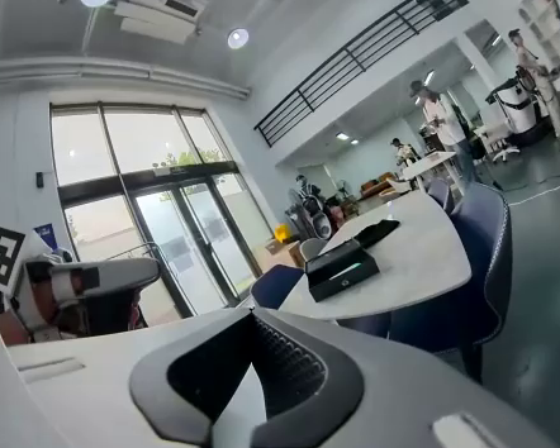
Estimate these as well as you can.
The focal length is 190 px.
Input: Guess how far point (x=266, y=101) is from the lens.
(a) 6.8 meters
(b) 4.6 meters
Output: (b) 4.6 meters
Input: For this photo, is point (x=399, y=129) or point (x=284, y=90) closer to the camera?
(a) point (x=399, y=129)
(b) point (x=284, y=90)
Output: (b) point (x=284, y=90)
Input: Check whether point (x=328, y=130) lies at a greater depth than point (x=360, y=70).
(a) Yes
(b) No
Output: (a) Yes
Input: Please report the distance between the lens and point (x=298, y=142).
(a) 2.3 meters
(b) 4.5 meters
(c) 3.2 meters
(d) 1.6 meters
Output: (b) 4.5 meters
